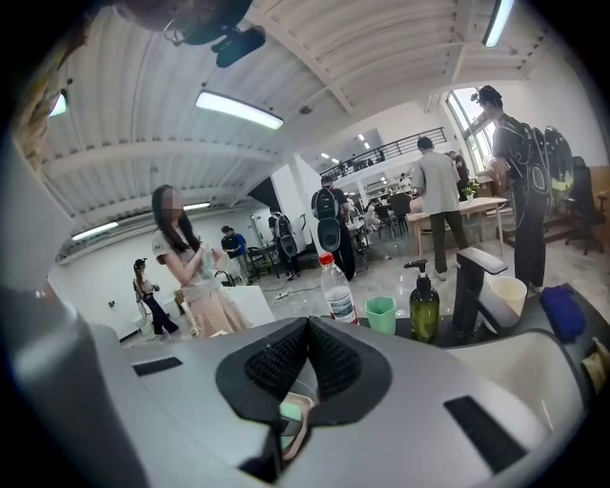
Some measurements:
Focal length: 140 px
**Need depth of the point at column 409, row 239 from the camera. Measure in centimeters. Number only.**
232

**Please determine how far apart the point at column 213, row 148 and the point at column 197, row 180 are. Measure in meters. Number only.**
1.31

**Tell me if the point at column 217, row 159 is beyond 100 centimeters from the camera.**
Yes

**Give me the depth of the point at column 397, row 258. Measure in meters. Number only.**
2.40

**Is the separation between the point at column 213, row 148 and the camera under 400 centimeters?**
Yes

